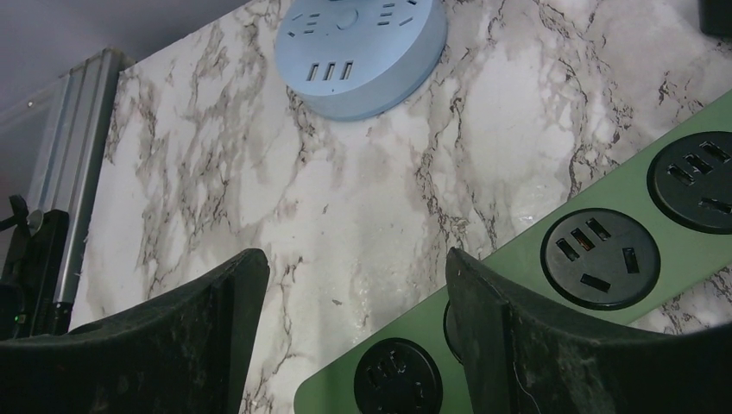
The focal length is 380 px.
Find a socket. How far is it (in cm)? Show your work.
Location: (601, 256)
Edge pixels: (600, 209), (600, 310)
Apparent size = 310 - 209 = 101 px
Physical size ~ 3.6 cm
Depth = focal length * physical size / apparent size = 380 * 3.6 / 101 = 13.5 cm
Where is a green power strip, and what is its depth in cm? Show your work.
Location: (695, 252)
Edge pixels: (606, 176), (685, 289)
Apparent size = sqrt((685 - 606)**2 + (289 - 176)**2) = 138 px
Physical size ~ 4.5 cm
Depth = focal length * physical size / apparent size = 380 * 4.5 / 138 = 12.4 cm
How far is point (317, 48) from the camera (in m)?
0.229
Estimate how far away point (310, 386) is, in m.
0.163
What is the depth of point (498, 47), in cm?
21.0
